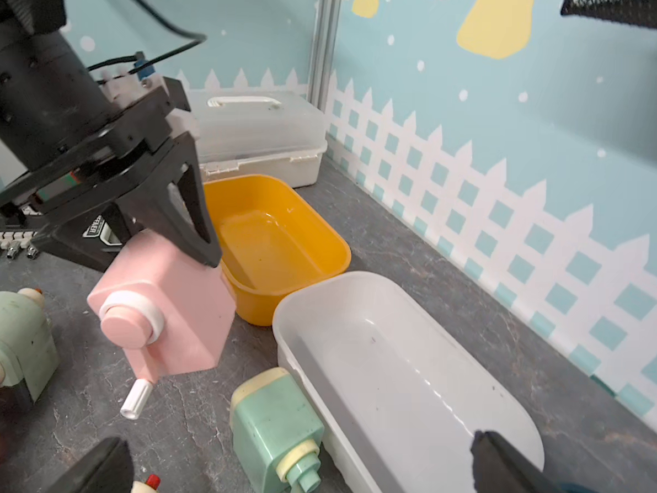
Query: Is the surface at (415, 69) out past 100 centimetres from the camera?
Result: no
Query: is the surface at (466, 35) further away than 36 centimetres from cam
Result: yes
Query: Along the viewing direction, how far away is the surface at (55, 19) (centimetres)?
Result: 16.6 centimetres
